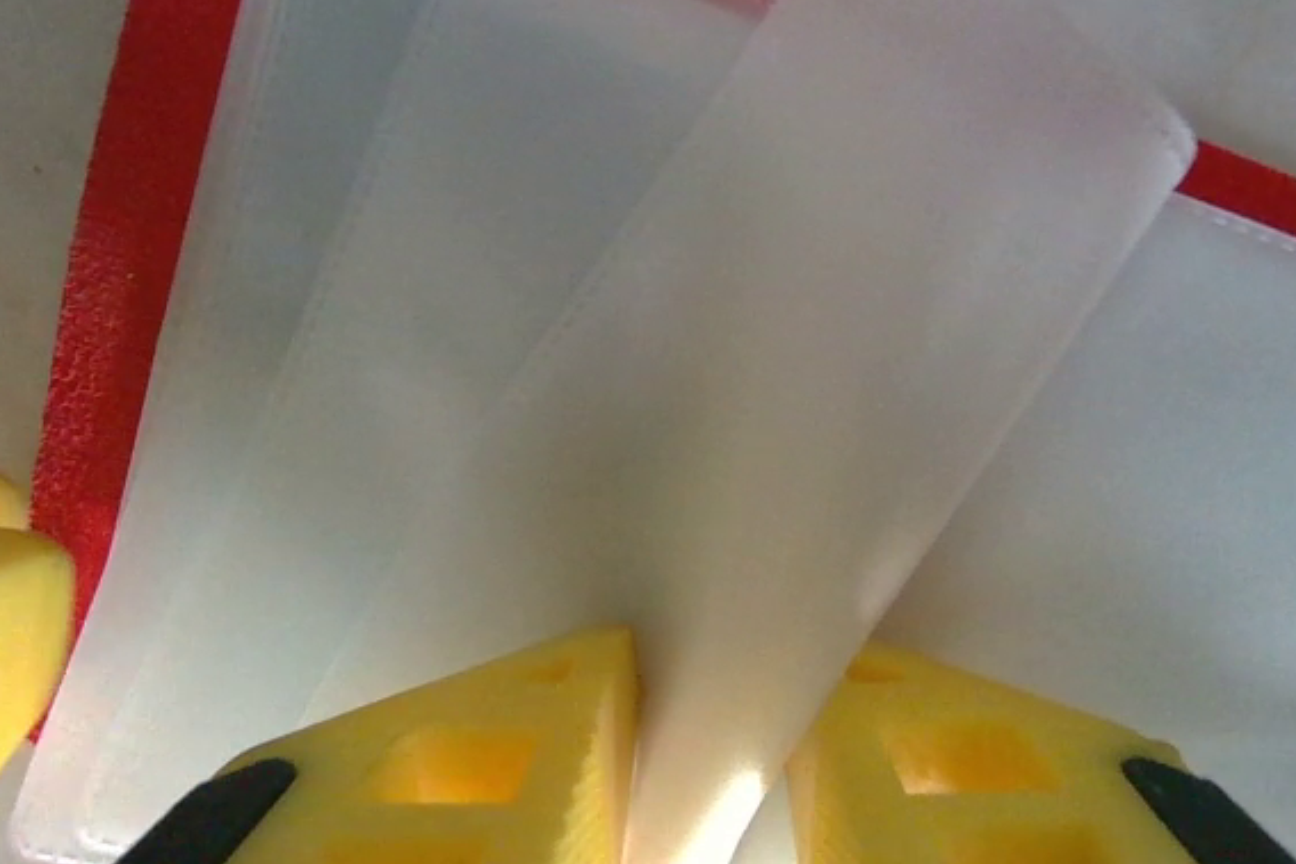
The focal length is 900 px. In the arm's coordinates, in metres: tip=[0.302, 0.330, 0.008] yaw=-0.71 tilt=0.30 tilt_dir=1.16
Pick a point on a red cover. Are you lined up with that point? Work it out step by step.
Red cover: at (135, 183)
Going straight down, the gripper lands at: (711, 667)
Offset right in the image ≈ -0.055 m
Offset up in the image ≈ 0.050 m
Image right, in the arm's axes = (cos(yaw), sin(yaw)) = (cos(-0.71), sin(-0.71)) = (0.758, -0.652)
Image up, in the arm's axes = (-sin(yaw), cos(yaw)) = (0.652, 0.758)
Move = offset right × image right + offset up × image up = -0.055 × (0.758, -0.652) + 0.050 × (0.652, 0.758) = (-0.009, 0.074) m
Target = tip + move = (0.302, 0.330) + (-0.009, 0.074) = (0.293, 0.404) m
Distance to move = √((-0.009)² + 0.074²) = 0.075 m
Lined up (within 0.02 m)? 0.075 ≥ 0.02, so no
